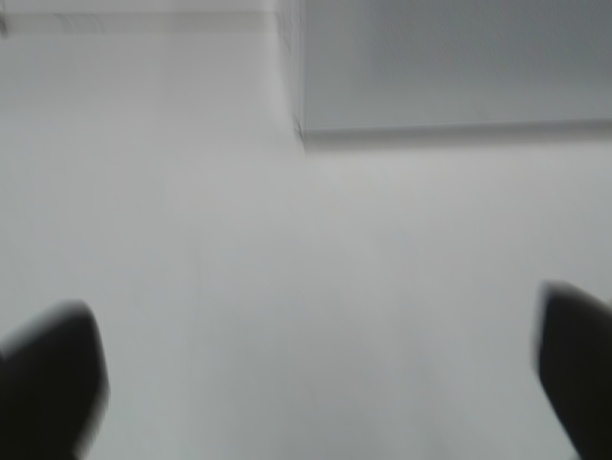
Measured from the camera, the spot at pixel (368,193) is 49 centimeters away.
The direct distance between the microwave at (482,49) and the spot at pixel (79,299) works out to 38 centimeters.
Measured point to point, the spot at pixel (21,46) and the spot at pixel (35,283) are 36 centimeters apart.
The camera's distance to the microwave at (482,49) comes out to 46 centimeters.
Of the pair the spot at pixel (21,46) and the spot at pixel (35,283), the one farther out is the spot at pixel (21,46).
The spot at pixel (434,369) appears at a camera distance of 39 centimeters.
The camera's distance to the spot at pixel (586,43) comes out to 46 centimeters.
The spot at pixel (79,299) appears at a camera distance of 43 centimeters.
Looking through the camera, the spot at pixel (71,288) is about 44 centimeters away.
